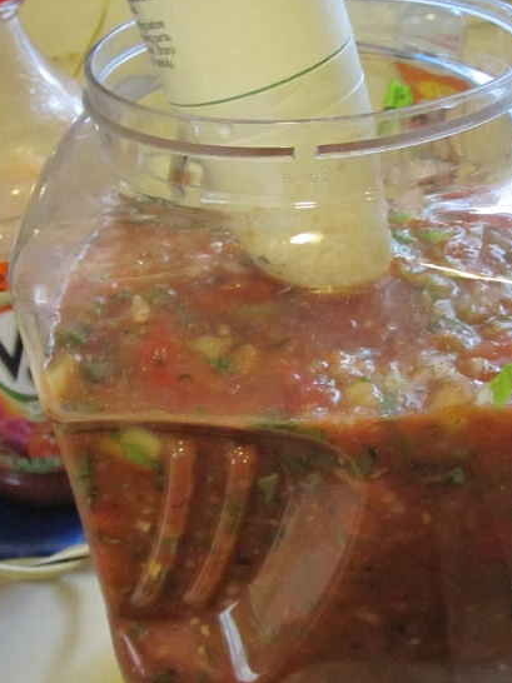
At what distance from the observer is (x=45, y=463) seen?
2.10 feet

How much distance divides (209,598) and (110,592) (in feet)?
0.17

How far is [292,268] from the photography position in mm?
366

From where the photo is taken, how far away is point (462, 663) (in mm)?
407

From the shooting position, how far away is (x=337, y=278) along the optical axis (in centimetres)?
37

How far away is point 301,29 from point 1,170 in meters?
0.35

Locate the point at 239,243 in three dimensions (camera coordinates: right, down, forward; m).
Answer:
(-0.01, -0.04, 0.39)

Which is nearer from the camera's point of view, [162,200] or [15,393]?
[162,200]

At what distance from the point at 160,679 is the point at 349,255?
230 millimetres

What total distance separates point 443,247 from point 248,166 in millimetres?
95

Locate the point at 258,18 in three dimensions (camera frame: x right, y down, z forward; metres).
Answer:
(0.00, -0.12, 0.33)

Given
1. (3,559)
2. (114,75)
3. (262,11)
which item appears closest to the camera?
(262,11)

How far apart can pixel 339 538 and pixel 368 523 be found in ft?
0.05

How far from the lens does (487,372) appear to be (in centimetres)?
34

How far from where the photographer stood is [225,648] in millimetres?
409

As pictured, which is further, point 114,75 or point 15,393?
point 15,393

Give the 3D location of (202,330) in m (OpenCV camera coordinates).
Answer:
(-0.02, 0.00, 0.36)

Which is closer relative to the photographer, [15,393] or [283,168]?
[283,168]

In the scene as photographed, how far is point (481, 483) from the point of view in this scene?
0.35 m

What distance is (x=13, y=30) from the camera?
0.62 metres

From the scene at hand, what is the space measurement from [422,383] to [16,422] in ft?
1.27

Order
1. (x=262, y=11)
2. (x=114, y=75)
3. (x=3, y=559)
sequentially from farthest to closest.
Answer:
1. (x=3, y=559)
2. (x=114, y=75)
3. (x=262, y=11)

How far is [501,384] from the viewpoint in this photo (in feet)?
1.08
